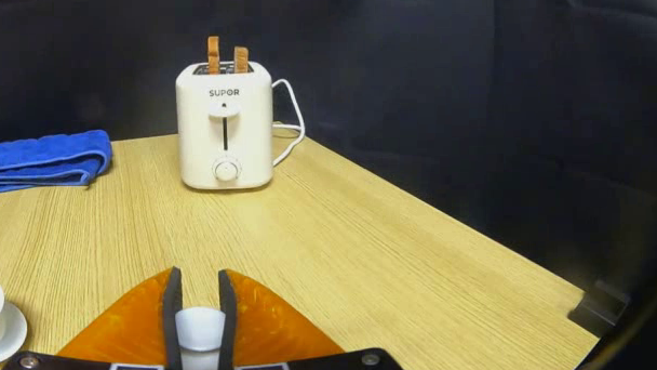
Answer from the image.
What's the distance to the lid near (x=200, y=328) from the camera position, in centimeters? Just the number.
10.9
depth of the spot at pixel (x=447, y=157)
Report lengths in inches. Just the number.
31.3
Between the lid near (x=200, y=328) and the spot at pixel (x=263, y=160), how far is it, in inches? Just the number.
14.4
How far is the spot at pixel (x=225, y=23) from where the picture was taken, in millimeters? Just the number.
569
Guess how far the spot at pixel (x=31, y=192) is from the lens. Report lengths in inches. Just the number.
14.7
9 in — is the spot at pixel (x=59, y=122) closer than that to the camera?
No.
